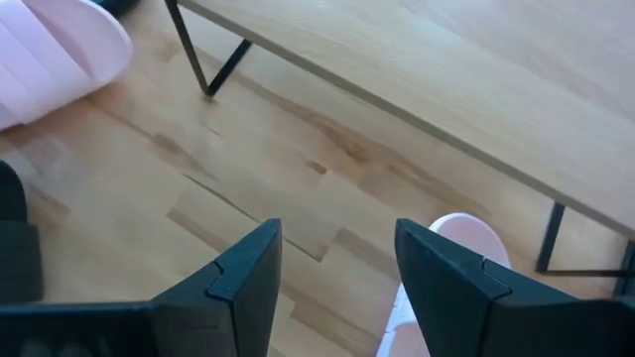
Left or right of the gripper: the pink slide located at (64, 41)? left
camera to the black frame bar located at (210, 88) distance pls 365 mm
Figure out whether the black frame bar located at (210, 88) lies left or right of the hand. left
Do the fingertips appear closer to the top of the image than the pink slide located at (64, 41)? no
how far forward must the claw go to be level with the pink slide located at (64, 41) 240 mm
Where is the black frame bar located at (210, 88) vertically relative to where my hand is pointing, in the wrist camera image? 22 mm up
